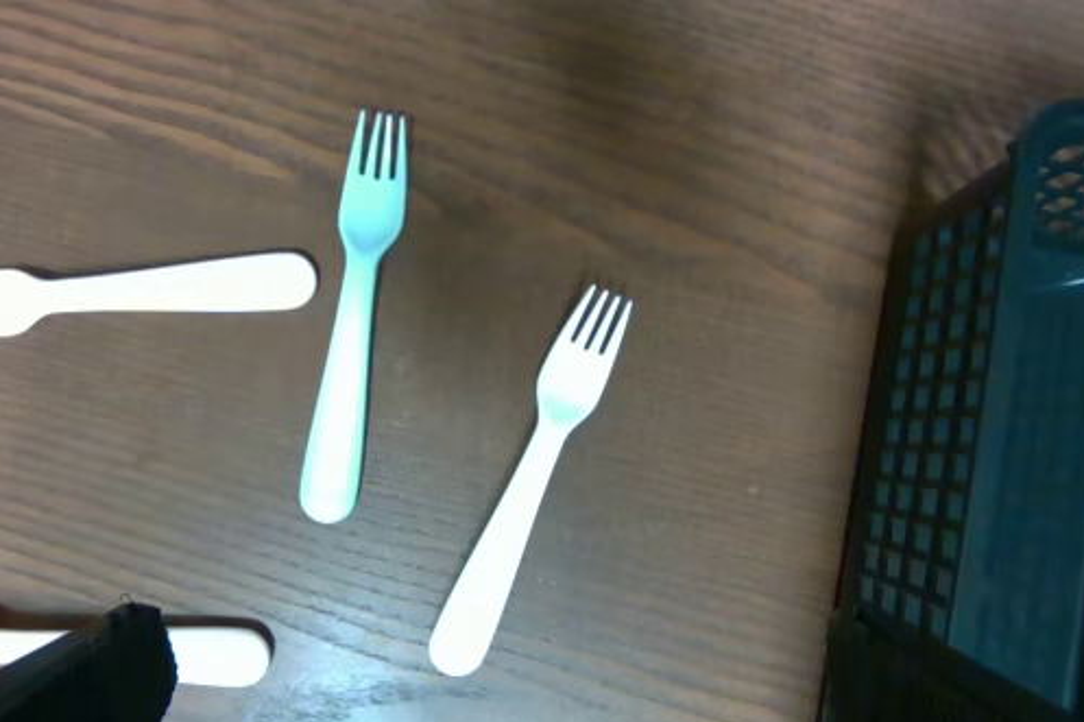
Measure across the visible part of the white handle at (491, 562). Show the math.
Real size ≈ 10.7 cm
Endpoints: (447, 674), (547, 423)
Size in the image = √((547 - 447)² + (674 - 423)²) = 270 px
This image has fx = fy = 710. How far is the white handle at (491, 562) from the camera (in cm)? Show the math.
Depth = focal length · real size / size in the image = 710 · 10.7 / 270 = 28.1 cm
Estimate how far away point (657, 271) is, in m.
0.290
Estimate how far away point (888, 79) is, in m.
0.298
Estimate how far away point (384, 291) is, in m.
0.285
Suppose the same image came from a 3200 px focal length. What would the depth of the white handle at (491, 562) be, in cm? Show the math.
Depth = focal length · real size / size in the image = 3200 · 10.7 / 270 = 126.8 cm
